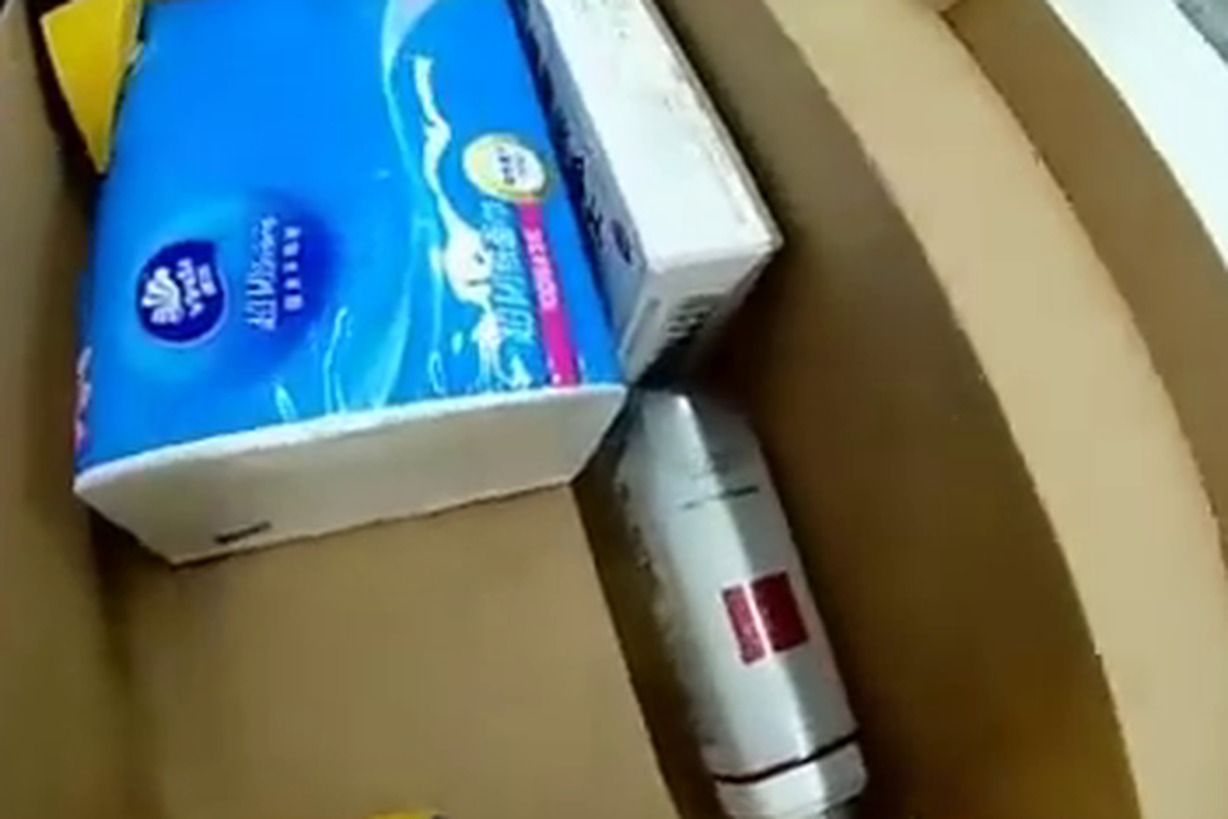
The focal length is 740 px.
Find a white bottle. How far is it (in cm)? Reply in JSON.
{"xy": [743, 624], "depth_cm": 14.0}
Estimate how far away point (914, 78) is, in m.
0.153
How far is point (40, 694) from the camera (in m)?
0.085
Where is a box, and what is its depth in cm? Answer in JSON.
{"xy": [666, 190], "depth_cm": 12.6}
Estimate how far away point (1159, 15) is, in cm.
56.2
